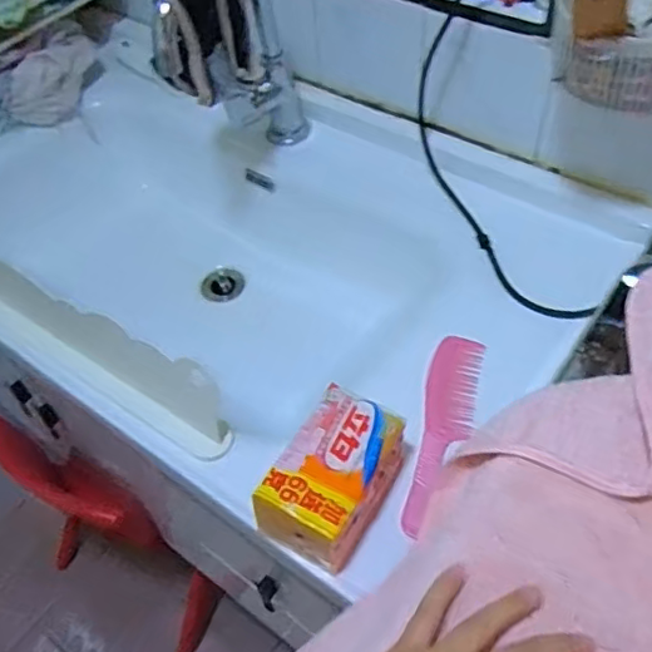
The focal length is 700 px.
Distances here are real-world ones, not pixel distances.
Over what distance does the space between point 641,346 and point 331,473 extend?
0.23 meters

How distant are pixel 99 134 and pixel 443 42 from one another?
19.40 inches

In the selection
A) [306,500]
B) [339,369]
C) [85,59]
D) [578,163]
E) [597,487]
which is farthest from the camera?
[85,59]

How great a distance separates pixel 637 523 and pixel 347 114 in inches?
22.99

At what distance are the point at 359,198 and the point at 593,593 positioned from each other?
1.808 ft

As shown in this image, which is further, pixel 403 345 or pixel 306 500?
pixel 403 345

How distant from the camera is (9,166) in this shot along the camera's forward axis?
89.8cm

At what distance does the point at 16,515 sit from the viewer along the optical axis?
1390mm

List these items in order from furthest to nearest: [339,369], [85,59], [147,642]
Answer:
[147,642], [85,59], [339,369]

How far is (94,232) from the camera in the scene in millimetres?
943

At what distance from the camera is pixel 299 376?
33.29 inches

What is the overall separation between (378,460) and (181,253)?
0.53 metres

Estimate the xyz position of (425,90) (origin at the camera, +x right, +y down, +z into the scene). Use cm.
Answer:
(11.0, -26.0, 77.2)

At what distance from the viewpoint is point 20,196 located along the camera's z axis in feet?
2.93

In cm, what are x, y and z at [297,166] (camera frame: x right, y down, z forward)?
(-3.5, -20.0, 87.5)

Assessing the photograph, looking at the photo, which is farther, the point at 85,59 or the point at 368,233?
the point at 85,59

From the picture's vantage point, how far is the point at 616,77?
0.55 m

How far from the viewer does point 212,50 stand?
26.89 inches

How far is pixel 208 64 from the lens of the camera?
27.03 inches

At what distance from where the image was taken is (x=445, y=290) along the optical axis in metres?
0.79

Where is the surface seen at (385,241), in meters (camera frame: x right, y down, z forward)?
(0.071, -0.100, 0.828)

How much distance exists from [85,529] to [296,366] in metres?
0.74

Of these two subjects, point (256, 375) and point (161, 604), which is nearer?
point (256, 375)
